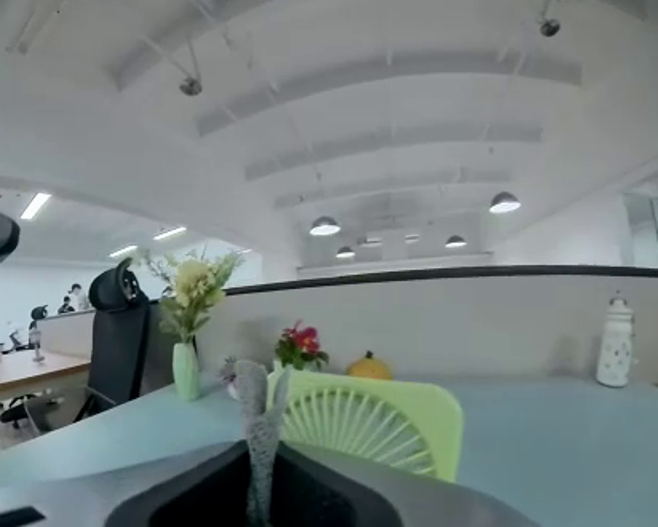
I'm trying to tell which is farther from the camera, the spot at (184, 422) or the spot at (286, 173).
The spot at (286, 173).
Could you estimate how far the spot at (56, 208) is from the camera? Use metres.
2.6 metres.
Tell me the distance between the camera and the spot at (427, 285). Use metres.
0.6 metres.
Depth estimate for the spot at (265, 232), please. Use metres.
5.1 metres.
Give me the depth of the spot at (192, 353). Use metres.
0.4 metres.
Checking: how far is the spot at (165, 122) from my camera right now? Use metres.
2.5 metres.
